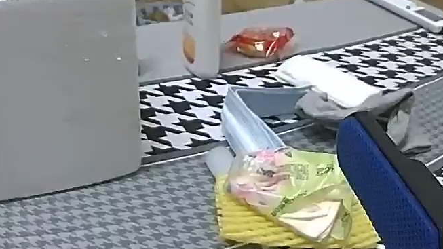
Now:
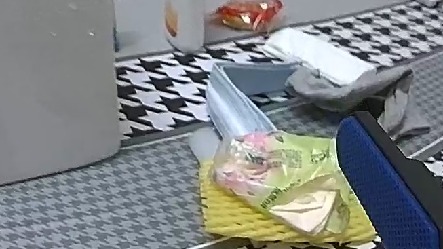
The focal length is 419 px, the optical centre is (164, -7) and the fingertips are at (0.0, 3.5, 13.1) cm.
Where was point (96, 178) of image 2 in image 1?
[119, 192]
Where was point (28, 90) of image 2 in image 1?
[58, 109]
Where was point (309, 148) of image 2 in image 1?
[316, 162]
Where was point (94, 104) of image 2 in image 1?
[115, 124]
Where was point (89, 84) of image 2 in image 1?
[114, 105]
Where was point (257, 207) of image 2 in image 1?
[268, 215]
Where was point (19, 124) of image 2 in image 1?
[44, 140]
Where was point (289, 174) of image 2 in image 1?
[297, 185]
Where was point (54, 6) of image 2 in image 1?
[83, 34]
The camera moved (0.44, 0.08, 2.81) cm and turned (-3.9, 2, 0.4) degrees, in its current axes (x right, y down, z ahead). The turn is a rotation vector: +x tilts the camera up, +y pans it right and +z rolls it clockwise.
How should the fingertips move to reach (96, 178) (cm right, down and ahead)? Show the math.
In image 1: (119, 192)
Lens distortion: too large to triangulate
Estimated depth ≈ 27.3 cm
Right of the camera ≈ -4.8 cm
Down from the camera ≈ 13.1 cm
From the fingertips = (right, down, depth) − fingertips = (-4.8, 13.1, 27.3) − (0.0, 3.5, 13.1) = (-4.8, 9.6, 14.2) cm
Is that point where the fingertips would close? no
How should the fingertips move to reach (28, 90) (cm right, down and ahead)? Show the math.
In image 1: (58, 109)
Lens distortion: too large to triangulate
Estimated depth ≈ 24.2 cm
Right of the camera ≈ -8.3 cm
Down from the camera ≈ 6.0 cm
From the fingertips = (right, down, depth) − fingertips = (-8.3, 6.0, 24.2) − (0.0, 3.5, 13.1) = (-8.3, 2.5, 11.1) cm
Is that point where the fingertips would close? no
